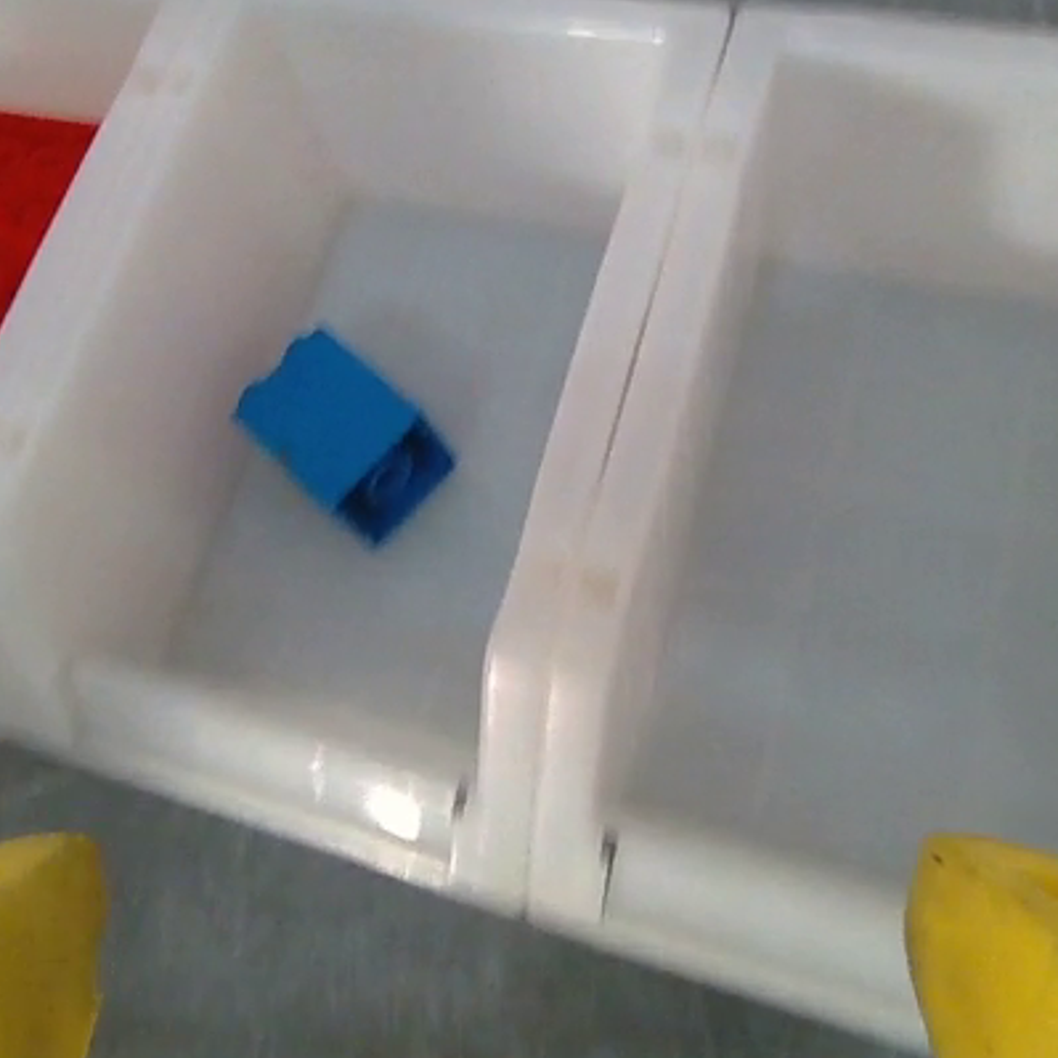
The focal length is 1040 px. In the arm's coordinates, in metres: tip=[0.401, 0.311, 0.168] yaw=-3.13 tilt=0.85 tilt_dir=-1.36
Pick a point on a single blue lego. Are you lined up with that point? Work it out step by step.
Single blue lego: at (343, 433)
Going straight down, the gripper lands at: (633, 896)
Offset right in the image ~ -0.063 m
Offset up in the image ~ 0.101 m
Image right, in the arm's axes = (cos(yaw), sin(yaw)) = (cos(-3.13), sin(-3.13)) = (-1.000, -0.012)
Image up, in the arm's axes = (-sin(yaw), cos(yaw)) = (0.012, -1.000)
Move = offset right * image right + offset up * image up = -0.063 * (-1.000, -0.012) + 0.101 * (0.012, -1.000) = (0.064, -0.100) m
New position = tip + move = (0.401, 0.311) + (0.064, -0.100) = (0.465, 0.211) m
Length of the move = sqrt(0.064**2 + (-0.100)**2) = 0.119 m
Lined up (within 0.02 m)? 0.119 >= 0.02, so no
